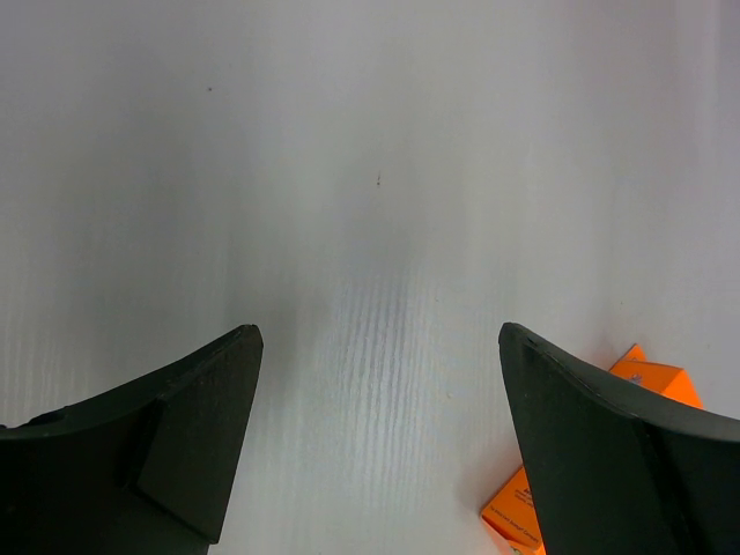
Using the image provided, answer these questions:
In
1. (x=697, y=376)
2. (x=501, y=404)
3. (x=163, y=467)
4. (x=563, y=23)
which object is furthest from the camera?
(x=697, y=376)

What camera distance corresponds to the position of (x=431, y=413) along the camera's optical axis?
0.231 metres

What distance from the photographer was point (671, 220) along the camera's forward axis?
0.993 feet

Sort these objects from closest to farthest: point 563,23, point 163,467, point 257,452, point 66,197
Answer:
point 163,467 < point 66,197 < point 257,452 < point 563,23

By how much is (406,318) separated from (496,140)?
112 millimetres

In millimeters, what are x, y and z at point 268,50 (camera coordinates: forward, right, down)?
(203, -48, -103)

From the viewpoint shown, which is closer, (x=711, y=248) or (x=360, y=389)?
(x=360, y=389)

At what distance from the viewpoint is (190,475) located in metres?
0.097

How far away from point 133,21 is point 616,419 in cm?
21.8

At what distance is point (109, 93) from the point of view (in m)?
0.179

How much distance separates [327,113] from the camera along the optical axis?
21.3cm

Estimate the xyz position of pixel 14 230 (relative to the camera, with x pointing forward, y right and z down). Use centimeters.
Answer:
(16.6, -13.5, -1.8)

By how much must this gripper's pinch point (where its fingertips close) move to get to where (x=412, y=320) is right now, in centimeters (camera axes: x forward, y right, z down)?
(7.9, 1.7, 0.2)

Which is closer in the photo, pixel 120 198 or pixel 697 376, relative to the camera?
pixel 120 198

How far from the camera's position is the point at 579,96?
273 mm

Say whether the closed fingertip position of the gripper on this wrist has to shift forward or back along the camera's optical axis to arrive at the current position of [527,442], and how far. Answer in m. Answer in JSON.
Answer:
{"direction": "back", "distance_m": 0.029}

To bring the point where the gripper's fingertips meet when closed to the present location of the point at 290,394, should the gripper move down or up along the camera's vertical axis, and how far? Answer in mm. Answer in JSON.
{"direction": "down", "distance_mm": 34}

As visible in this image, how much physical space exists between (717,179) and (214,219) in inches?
13.55

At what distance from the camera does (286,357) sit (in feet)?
0.667

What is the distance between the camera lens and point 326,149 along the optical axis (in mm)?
212

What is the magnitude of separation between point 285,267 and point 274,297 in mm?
14

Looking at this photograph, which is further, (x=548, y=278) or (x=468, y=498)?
(x=548, y=278)

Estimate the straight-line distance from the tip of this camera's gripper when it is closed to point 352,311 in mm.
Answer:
68

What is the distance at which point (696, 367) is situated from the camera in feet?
1.019

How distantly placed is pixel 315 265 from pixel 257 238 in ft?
0.094

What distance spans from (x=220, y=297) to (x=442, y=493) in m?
0.150

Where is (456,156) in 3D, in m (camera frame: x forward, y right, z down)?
(0.239, 0.043, -0.064)
